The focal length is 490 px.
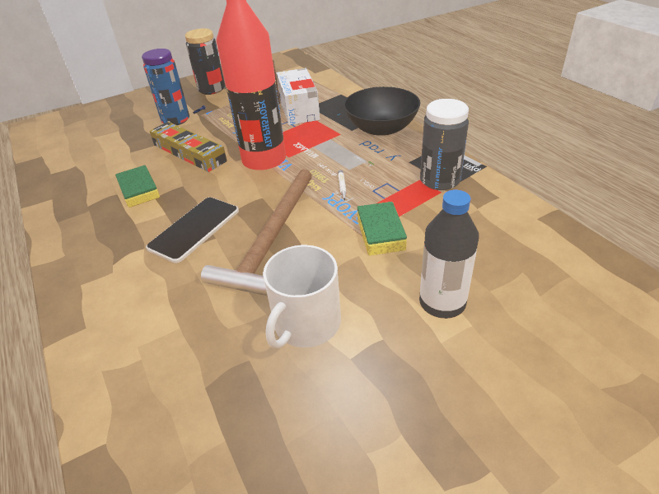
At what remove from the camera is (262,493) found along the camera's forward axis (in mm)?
488

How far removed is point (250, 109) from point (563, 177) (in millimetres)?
1646

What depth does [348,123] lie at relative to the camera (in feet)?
3.45

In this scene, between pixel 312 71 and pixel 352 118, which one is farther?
pixel 312 71

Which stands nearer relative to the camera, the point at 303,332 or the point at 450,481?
the point at 450,481

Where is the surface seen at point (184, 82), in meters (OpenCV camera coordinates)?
(-0.379, -0.428, 1.271)

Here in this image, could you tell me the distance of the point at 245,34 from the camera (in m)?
0.78

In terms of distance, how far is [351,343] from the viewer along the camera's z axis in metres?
0.62

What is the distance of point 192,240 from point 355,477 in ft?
1.47

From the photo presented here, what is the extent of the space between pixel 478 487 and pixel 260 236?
44.5 cm

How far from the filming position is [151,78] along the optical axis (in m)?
1.02

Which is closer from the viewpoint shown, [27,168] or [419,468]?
[419,468]

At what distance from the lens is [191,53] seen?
3.739 feet

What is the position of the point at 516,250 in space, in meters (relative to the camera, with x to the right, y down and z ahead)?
(0.279, 0.006, 0.725)

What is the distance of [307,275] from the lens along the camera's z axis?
2.145ft

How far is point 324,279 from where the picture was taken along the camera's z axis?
0.65m

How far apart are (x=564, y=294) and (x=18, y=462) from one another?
1.38 metres
